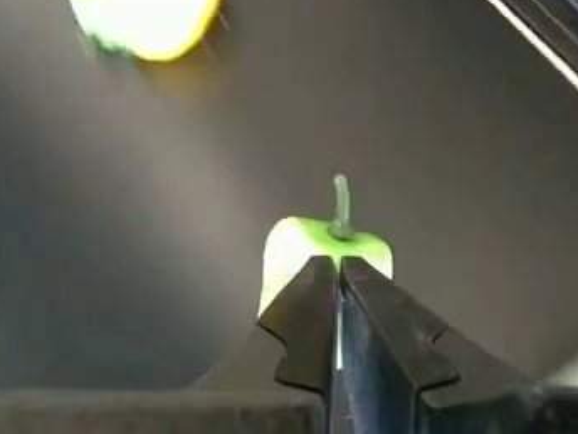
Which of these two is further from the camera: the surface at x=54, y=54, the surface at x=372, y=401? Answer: the surface at x=54, y=54
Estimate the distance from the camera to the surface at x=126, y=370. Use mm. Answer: 233 mm
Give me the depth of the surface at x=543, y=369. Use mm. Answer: 220 mm
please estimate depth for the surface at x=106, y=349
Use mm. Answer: 236 mm
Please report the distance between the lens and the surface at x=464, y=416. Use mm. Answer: 49 mm
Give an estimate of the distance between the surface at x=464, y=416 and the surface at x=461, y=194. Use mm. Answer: 203 mm
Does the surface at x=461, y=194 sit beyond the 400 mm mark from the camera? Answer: no
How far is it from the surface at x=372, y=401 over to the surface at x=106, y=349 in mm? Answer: 184 mm
